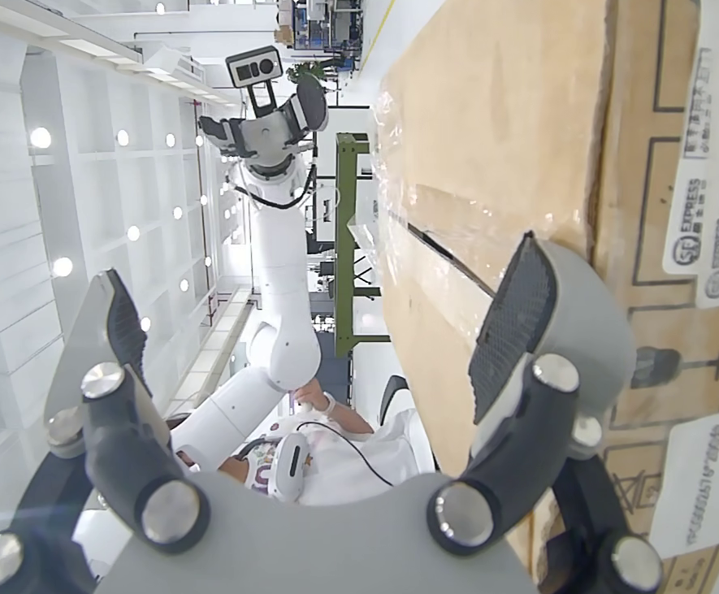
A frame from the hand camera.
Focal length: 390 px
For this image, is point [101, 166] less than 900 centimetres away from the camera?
Yes

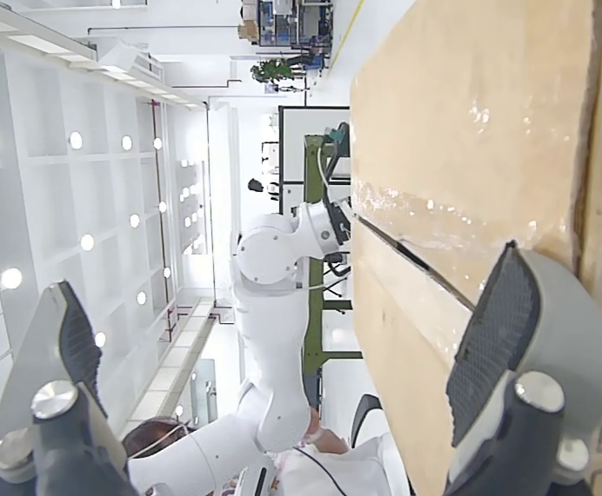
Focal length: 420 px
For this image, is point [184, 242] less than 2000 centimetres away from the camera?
Yes

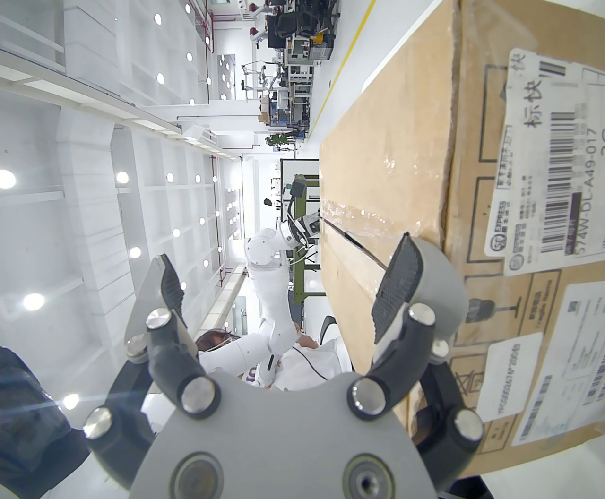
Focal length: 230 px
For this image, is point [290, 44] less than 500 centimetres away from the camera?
Yes

